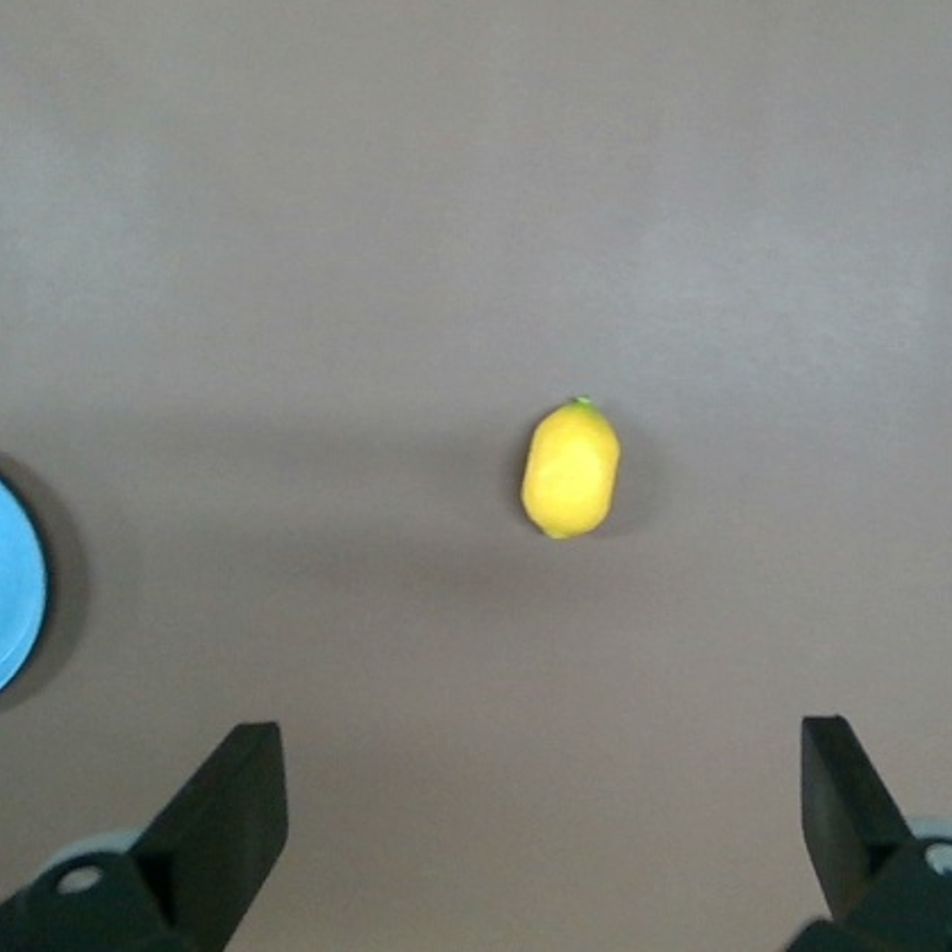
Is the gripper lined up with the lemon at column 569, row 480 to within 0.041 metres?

yep

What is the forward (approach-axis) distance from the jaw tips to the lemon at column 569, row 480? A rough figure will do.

About 15 inches along the axis.

